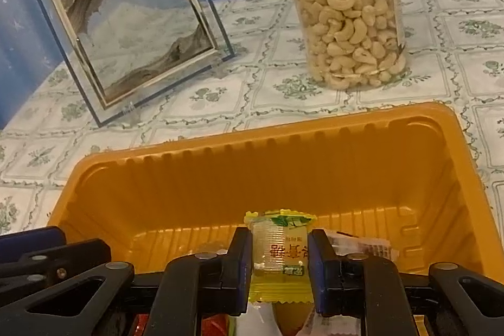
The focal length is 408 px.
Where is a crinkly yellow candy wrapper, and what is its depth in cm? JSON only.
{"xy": [279, 255], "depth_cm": 12.9}
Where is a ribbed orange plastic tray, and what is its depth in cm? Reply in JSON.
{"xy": [476, 195], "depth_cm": 18.2}
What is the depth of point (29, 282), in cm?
12.7
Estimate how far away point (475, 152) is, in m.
0.277
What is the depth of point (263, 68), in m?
0.433
